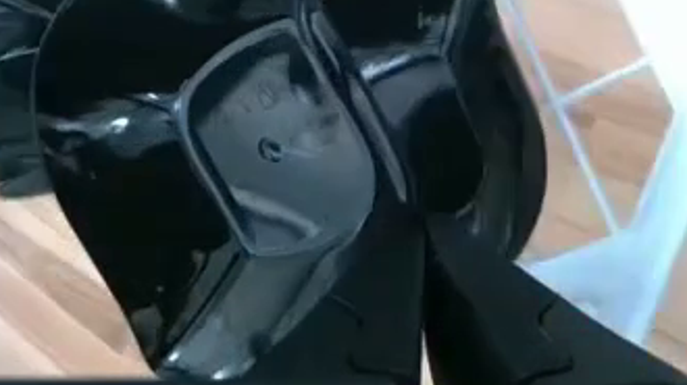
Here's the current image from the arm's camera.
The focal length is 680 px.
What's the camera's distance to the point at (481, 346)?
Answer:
7.2 centimetres, roughly.
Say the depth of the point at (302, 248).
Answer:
Around 10.6 centimetres.
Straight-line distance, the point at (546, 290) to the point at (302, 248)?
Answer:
About 4.0 centimetres apart.
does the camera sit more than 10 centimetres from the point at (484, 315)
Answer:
No
